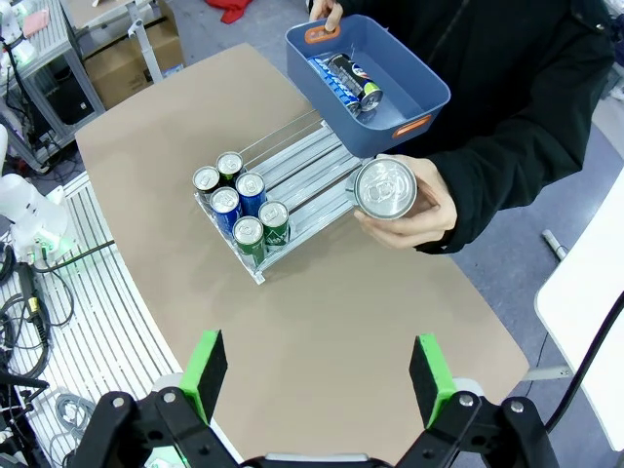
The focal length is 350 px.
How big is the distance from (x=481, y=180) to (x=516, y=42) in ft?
1.090

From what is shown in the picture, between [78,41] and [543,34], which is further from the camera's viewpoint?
[78,41]

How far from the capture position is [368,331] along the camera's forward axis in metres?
0.669

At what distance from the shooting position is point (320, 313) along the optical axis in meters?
0.679

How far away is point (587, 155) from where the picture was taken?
2.101 m

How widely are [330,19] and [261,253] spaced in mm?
473

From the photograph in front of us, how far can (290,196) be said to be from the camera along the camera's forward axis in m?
0.763

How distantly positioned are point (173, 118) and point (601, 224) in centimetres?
128.3

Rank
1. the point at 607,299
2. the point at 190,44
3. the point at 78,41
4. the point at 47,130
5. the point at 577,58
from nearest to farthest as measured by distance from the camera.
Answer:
the point at 577,58, the point at 607,299, the point at 47,130, the point at 78,41, the point at 190,44

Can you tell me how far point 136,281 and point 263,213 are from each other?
33.0cm

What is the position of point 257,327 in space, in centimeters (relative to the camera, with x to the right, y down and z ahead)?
(-10.2, 16.4, 66.2)

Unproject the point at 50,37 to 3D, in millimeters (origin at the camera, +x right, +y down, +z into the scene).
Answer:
(-1351, -1066, 1218)

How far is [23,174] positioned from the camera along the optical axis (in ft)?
5.541

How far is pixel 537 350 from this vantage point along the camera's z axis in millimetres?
1571

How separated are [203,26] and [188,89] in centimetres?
191.1

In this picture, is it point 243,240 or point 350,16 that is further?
point 350,16

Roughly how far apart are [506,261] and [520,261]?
0.333ft

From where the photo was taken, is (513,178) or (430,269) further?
(430,269)

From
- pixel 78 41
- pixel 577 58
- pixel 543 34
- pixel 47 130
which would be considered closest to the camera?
pixel 577 58

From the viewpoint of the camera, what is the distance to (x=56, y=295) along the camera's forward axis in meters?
0.779

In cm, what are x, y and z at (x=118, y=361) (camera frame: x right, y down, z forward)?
(-47.1, 29.0, 73.7)

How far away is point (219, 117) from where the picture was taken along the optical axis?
2.767 feet

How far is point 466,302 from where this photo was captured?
700mm
